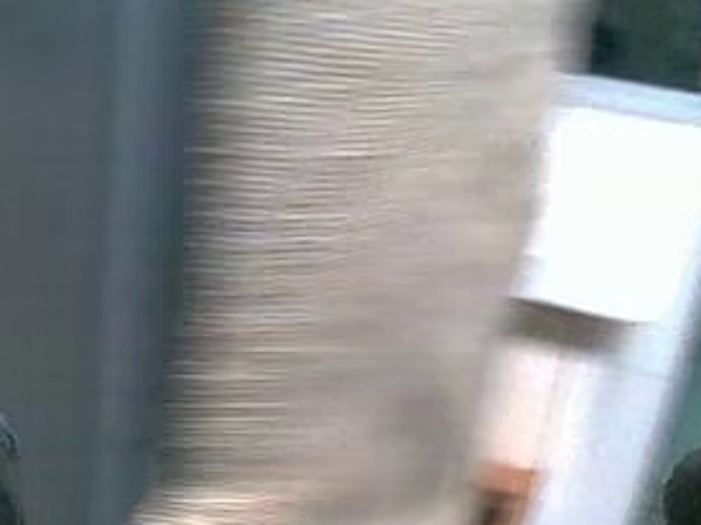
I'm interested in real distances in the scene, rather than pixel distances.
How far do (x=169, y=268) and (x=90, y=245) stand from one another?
0.02m

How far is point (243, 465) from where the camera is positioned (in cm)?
23.2

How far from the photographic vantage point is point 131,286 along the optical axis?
228mm

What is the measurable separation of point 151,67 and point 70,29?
2.1cm

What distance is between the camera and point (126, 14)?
0.702 feet

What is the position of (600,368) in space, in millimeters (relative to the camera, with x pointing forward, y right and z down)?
(758, 177, 78)

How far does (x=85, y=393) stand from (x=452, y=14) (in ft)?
0.39

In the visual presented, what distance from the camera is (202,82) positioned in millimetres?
211

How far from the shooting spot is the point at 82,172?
22.7 centimetres

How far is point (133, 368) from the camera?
23.2 cm

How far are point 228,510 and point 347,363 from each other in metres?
0.04

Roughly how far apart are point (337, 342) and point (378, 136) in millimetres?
47

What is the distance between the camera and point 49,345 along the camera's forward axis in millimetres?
241

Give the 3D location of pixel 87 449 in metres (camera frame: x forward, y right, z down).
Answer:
(0.243, -0.063, 0.045)

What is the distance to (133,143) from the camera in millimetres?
220

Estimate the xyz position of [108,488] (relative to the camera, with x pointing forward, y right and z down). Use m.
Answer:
(0.243, -0.059, 0.055)

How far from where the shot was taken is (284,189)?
0.713ft

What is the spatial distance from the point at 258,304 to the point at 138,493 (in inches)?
2.24
